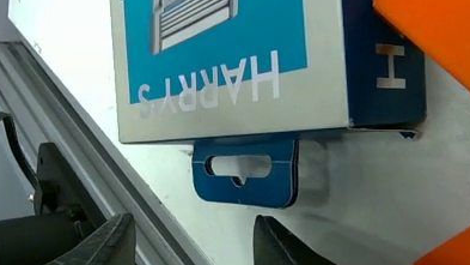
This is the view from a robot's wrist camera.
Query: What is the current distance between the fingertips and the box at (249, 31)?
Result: 6.0 cm
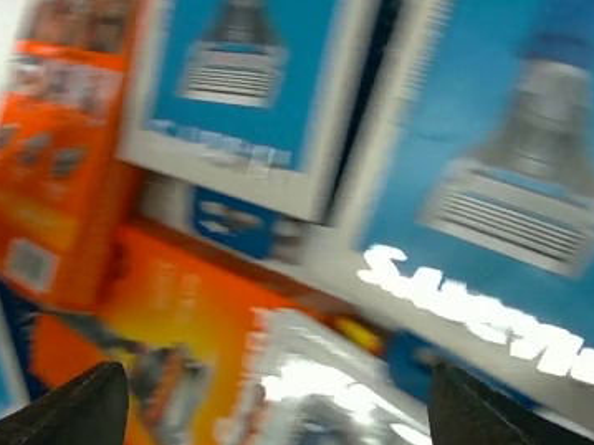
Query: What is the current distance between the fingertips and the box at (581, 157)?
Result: 10.0 cm
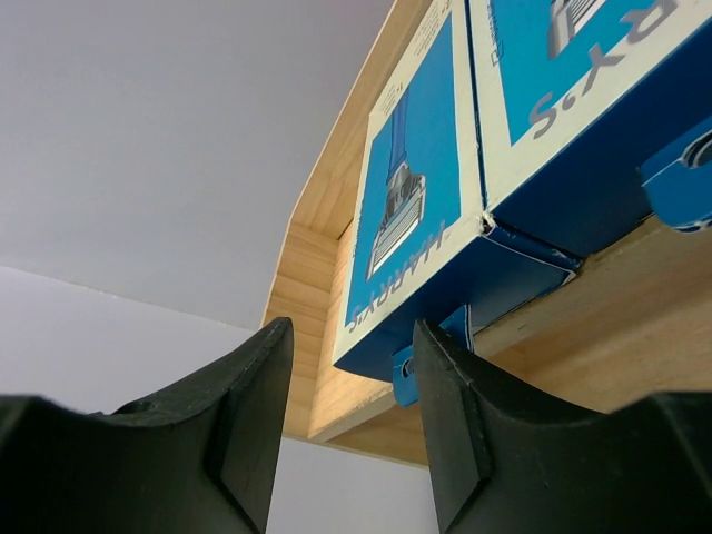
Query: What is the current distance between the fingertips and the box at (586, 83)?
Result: 9.6 cm
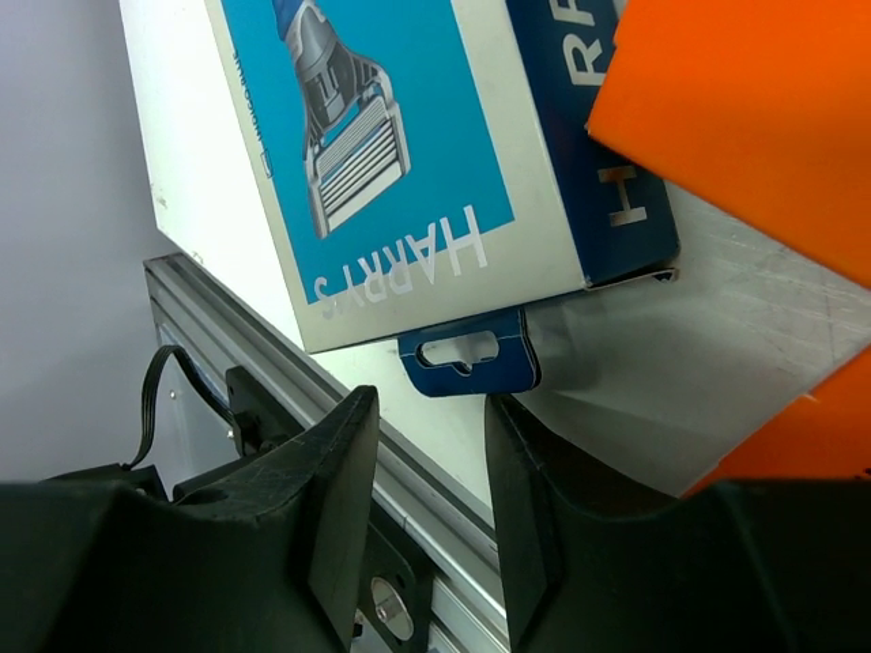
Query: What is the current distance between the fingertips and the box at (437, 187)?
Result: 6.1 cm
